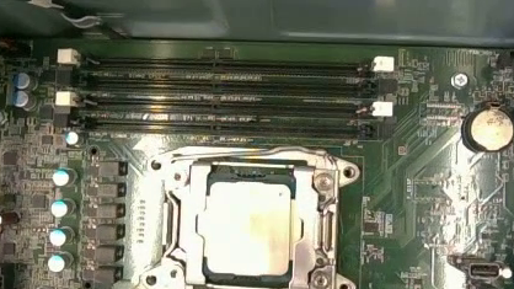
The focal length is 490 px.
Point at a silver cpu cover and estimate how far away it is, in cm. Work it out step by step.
Pixel: (251, 213)
Endpoints: (164, 224), (336, 229)
Span in pixels = √((336 − 164)² + (229 − 224)²) = 172 px
Physical span ≈ 8.2 cm
Depth = focal length × physical span / span in pixels = 490 × 8.2 / 172 = 23.4 cm
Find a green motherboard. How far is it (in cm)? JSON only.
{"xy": [445, 194], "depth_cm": 23.4}
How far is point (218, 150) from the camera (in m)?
0.238
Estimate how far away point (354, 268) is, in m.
0.234
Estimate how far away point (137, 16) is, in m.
0.223
